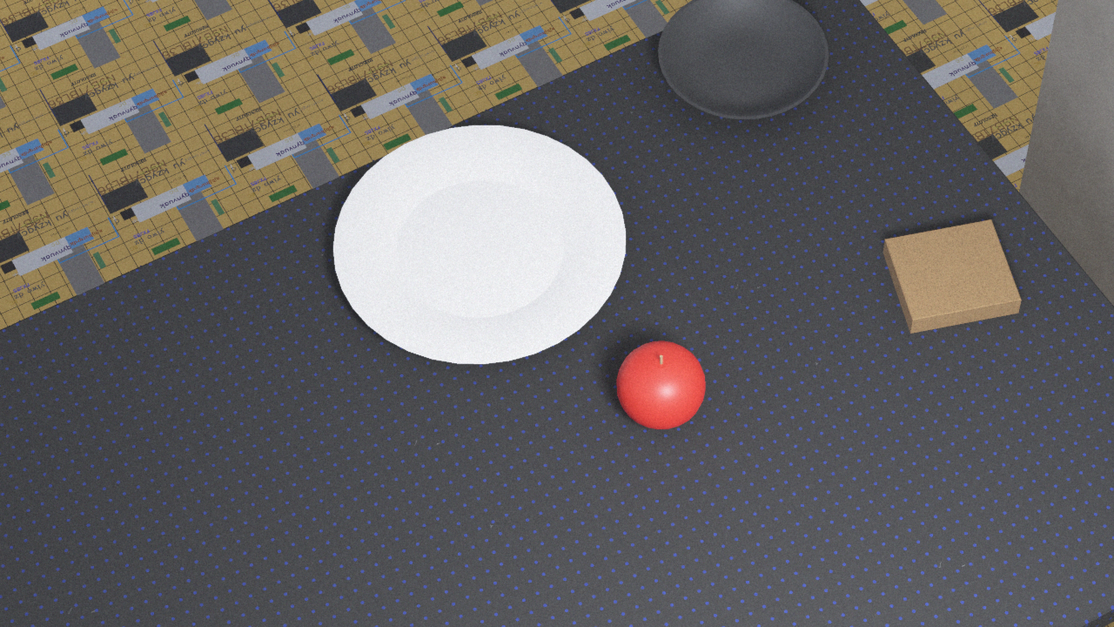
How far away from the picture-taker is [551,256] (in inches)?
87.22

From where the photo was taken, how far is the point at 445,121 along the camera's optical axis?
333.6 cm

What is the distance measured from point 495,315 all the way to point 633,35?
4.234 ft

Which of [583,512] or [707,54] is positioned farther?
[707,54]

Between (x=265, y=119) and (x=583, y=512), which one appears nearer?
(x=583, y=512)

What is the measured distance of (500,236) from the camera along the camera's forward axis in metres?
2.229

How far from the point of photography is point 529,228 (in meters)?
2.233

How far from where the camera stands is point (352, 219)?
2.232 metres

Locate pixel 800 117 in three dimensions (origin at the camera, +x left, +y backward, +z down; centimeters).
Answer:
(-21.9, -229.7, -17.6)

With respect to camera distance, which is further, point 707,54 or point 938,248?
point 707,54

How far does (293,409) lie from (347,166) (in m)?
1.191

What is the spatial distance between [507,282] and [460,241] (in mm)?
61

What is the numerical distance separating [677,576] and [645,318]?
249 millimetres

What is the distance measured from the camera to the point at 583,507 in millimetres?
2080

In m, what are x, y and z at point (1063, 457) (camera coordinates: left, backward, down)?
(-0.416, -2.093, 0.118)

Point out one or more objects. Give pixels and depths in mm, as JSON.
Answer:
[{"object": "box", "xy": [951, 276], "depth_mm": 2170}, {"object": "plate", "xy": [479, 244], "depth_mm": 2225}]

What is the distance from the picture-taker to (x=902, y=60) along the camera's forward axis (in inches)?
91.77

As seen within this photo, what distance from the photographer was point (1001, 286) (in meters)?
2.164
